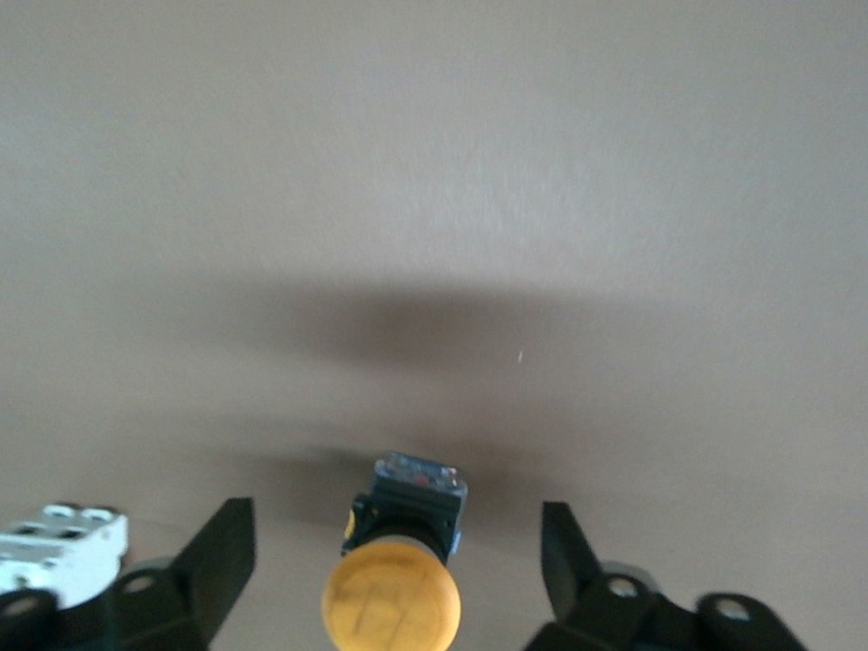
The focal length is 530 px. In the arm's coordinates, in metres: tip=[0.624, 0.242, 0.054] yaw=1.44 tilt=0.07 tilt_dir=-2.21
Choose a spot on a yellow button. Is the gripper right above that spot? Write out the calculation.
Yellow button: at (400, 574)
Where the gripper would land: (402, 518)
Error right in the picture ≈ 0.002 m
Error up in the picture ≈ -0.006 m
Picture right, in the arm's axes = (cos(yaw), sin(yaw)) = (cos(1.44), sin(1.44)) = (0.130, 0.991)
Picture up, in the arm's axes = (-sin(yaw), cos(yaw)) = (-0.991, 0.130)
Move = error right × picture right + error up × picture up = 0.002 × (0.130, 0.991) + (-0.006) × (-0.991, 0.130) = (0.006, 0.001) m
Target = tip + move = (0.624, 0.242) + (0.006, 0.001) = (0.630, 0.243) m
Length of the move = √(0.006² + 0.001²) = 0.006 m
Lined up (within 0.02 m)? 0.006 < 0.02, so yes
